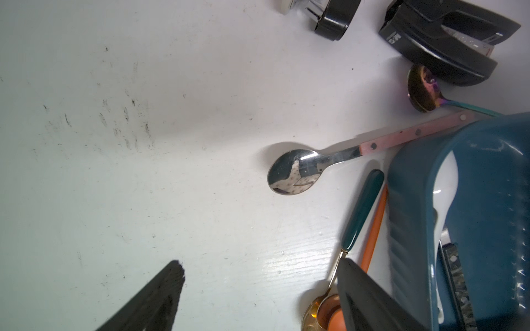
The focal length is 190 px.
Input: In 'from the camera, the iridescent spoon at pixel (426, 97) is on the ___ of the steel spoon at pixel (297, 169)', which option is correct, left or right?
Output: right
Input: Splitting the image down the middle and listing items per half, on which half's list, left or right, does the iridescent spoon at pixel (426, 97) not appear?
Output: left
